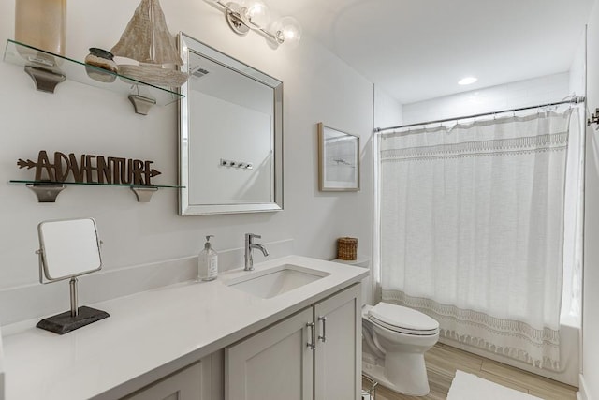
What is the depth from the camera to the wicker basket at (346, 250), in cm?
218.0
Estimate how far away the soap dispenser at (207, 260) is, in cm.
126.0
